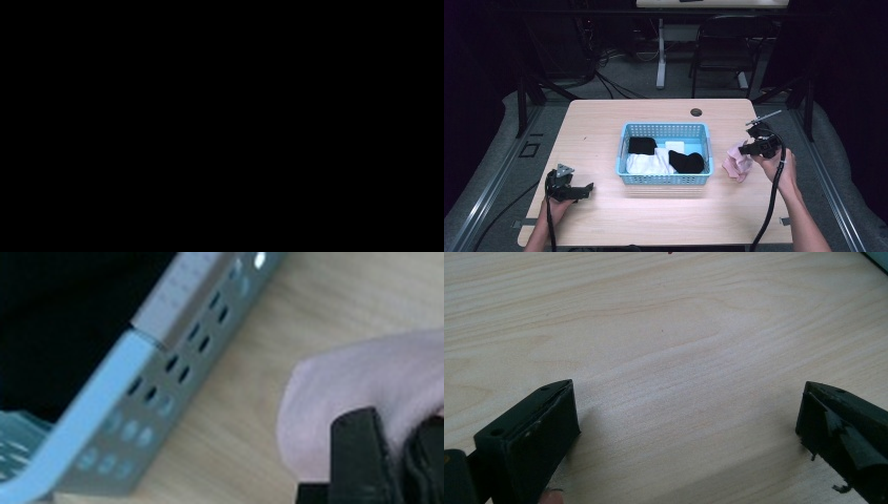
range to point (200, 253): 18 centimetres
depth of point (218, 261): 18 centimetres
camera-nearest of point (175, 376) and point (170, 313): point (170, 313)
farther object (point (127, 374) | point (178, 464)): point (178, 464)
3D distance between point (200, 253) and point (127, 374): 4 centimetres
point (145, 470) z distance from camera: 24 centimetres
